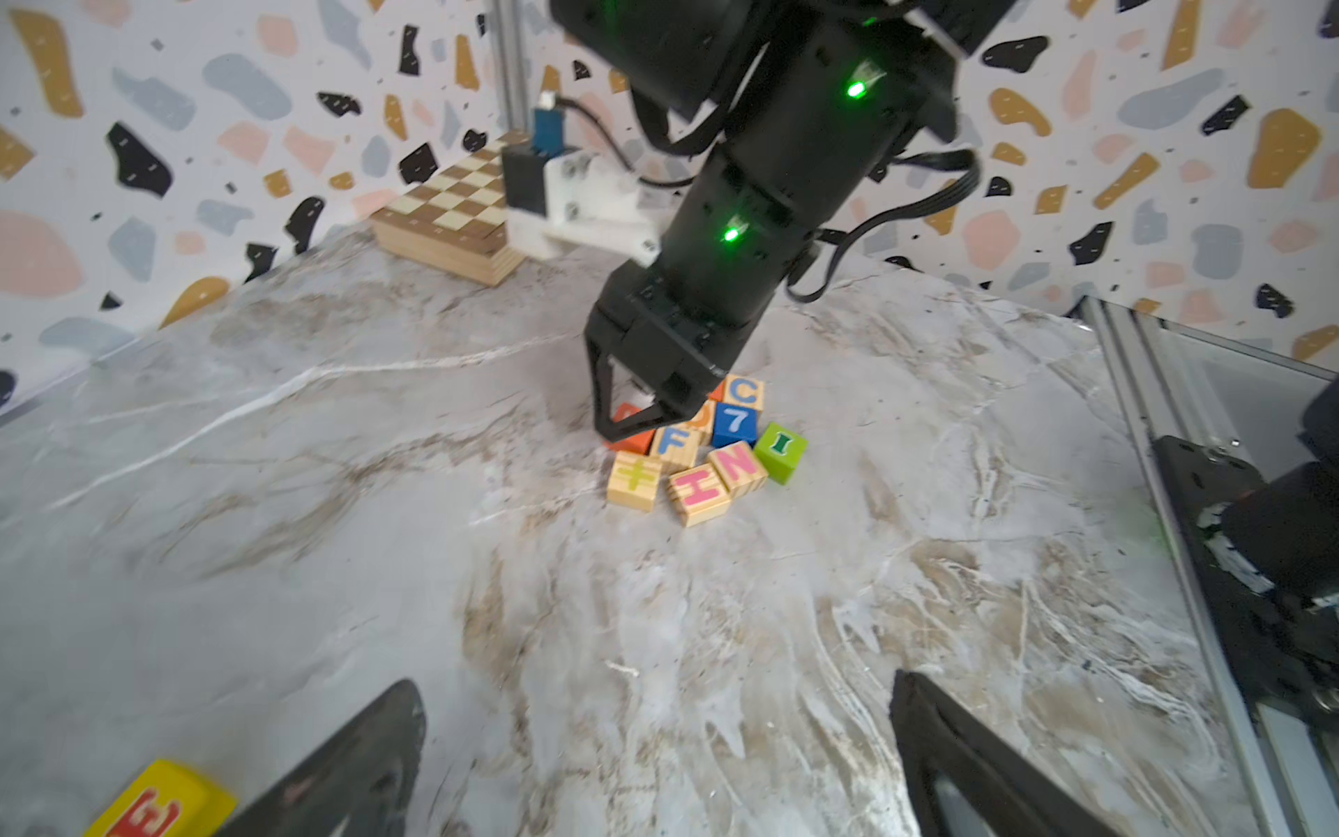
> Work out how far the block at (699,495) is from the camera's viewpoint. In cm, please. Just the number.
29.0
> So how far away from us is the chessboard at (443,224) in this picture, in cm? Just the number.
41.6
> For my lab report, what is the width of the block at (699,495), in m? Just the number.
0.034
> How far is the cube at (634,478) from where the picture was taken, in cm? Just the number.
29.3
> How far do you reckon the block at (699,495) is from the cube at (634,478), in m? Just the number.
0.041
